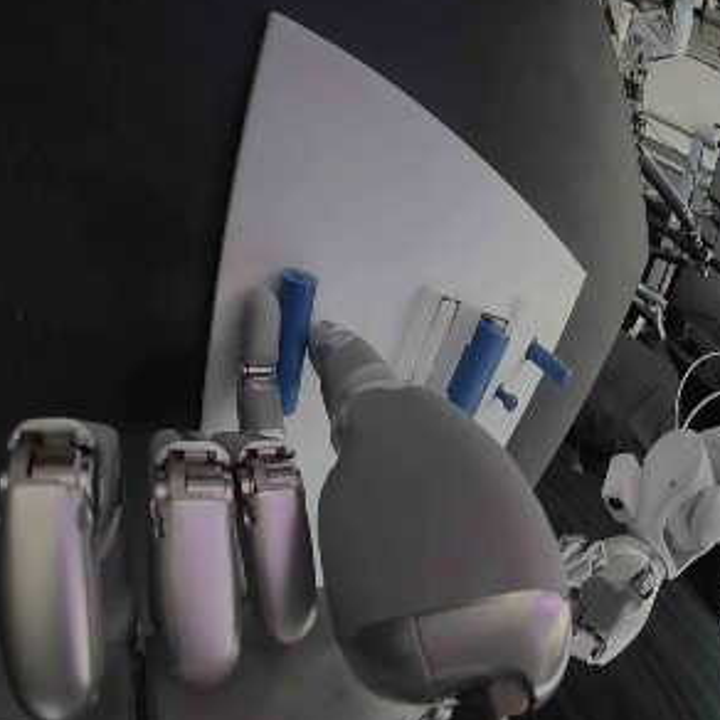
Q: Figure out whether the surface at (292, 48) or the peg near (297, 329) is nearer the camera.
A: That's the surface at (292, 48).
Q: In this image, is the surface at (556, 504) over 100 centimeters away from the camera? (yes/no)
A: yes
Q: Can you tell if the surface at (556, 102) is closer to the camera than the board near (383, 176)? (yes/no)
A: no
